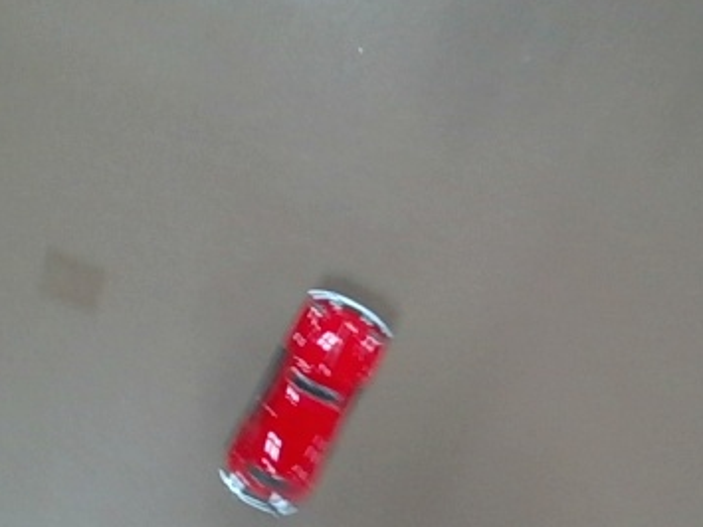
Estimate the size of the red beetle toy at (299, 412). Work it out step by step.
Physical size ≈ 11.7 cm
Edges: (252, 506), (356, 303)
Size in pixels = √((356 − 252)² + (506 − 303)²) = 228 px
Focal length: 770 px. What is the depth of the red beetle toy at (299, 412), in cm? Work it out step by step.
Distance from the camera = focal length × physical size ÷ size in pixels = 770 × 11.7 ÷ 228 = 39.5 cm
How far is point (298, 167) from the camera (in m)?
0.367
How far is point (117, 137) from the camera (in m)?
0.357
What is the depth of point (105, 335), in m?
0.381
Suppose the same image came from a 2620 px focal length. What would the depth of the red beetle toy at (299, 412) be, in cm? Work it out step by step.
Distance from the camera = focal length × physical size ÷ size in pixels = 2620 × 11.7 ÷ 228 = 134.4 cm
